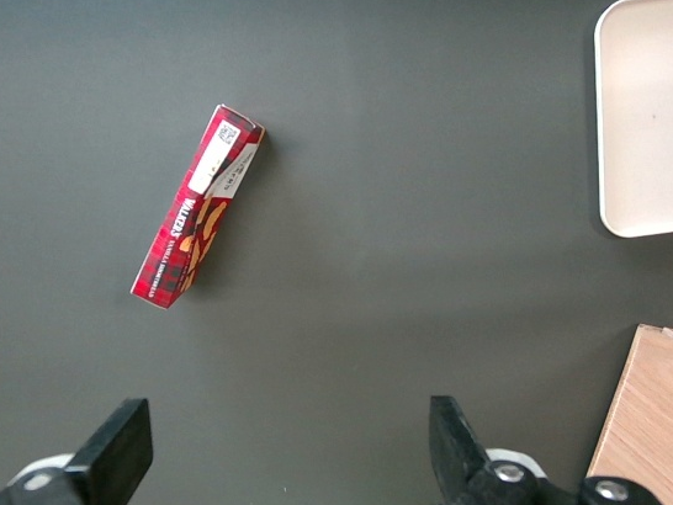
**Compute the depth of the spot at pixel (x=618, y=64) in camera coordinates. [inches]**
21.5 in

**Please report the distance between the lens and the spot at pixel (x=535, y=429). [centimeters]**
62.7 cm

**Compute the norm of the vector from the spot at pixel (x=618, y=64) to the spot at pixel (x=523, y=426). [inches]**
17.8 in

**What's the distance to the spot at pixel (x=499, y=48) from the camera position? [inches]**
21.3 in

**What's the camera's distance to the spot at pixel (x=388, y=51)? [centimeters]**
53.7 cm

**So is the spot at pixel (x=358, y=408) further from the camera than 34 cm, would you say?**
yes

